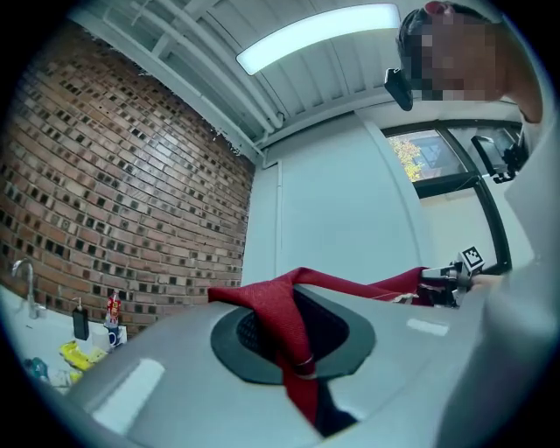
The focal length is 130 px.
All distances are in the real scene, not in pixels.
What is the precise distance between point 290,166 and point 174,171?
3.271 ft

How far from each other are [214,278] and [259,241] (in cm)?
46.8

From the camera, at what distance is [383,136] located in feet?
2.76

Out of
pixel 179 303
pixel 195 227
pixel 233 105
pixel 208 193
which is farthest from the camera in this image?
pixel 233 105

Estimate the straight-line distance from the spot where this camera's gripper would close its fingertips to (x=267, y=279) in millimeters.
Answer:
953

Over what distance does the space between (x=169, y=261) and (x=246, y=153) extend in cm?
135.1

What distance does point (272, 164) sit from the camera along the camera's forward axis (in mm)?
1402

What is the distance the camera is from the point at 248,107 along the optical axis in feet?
3.31

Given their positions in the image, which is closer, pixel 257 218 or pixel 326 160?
pixel 326 160

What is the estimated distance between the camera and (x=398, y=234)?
24.64 inches

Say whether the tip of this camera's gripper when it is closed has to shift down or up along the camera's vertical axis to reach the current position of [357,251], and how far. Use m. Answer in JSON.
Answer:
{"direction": "down", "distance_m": 0.123}

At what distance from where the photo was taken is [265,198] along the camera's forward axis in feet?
4.22

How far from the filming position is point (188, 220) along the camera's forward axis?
0.79 m

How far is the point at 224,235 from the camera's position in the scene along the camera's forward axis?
1.03m

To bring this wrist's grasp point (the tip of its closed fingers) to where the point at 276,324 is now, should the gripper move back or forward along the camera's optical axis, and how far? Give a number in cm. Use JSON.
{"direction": "back", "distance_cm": 3.6}

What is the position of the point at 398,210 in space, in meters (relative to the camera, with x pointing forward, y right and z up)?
(0.662, 0.707, 0.073)

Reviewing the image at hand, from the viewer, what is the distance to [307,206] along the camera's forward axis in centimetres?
100.9

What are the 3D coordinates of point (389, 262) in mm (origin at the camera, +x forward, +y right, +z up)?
(607, 595, -228)

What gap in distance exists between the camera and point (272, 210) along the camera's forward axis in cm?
118.1

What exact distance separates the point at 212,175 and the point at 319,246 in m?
1.02

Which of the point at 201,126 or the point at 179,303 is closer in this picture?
the point at 179,303

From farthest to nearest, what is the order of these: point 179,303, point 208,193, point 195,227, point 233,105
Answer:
point 233,105
point 208,193
point 195,227
point 179,303

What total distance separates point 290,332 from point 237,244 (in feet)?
3.78

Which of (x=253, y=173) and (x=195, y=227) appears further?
(x=253, y=173)

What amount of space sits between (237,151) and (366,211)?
4.467 feet

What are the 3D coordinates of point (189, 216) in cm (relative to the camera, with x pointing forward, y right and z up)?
(79.7, -64.4, 3.9)

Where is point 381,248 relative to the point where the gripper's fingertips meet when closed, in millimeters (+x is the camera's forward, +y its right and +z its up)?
(546, 562, -101)
